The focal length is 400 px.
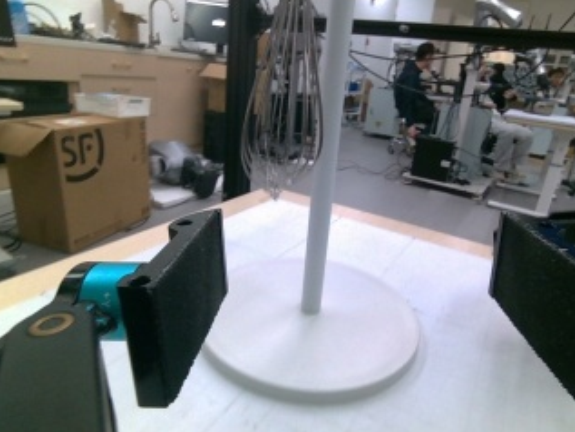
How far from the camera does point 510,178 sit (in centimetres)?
373.3

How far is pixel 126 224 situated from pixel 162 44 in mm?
1835

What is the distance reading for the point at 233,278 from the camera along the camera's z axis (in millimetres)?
419

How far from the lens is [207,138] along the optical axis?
127.40 inches

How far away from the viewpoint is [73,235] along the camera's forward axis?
5.664 feet

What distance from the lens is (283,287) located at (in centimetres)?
41.2

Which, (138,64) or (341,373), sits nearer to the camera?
(341,373)

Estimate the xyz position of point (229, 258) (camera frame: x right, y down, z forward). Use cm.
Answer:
(-6.9, 5.2, 48.6)

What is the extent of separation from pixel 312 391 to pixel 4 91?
2519 millimetres

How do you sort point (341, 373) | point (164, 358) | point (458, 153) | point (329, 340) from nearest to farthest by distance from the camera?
point (164, 358), point (341, 373), point (329, 340), point (458, 153)

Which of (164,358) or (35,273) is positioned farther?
(35,273)

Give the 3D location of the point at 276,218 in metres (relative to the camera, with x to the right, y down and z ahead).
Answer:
(-0.015, 0.004, 0.617)

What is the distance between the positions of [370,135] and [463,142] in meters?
2.144

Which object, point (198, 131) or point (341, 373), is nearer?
point (341, 373)

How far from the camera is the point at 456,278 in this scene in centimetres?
48.1

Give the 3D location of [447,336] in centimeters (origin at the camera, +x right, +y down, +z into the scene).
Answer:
(15.6, 11.8, 37.1)

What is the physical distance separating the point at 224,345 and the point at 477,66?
3.579 meters

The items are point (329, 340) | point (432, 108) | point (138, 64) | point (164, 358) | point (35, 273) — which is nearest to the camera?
point (164, 358)

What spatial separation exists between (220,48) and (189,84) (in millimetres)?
474

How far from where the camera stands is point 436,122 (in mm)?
3548

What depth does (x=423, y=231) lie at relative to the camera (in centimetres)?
65.3

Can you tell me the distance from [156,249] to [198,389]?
230mm

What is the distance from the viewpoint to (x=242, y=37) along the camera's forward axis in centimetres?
128.8
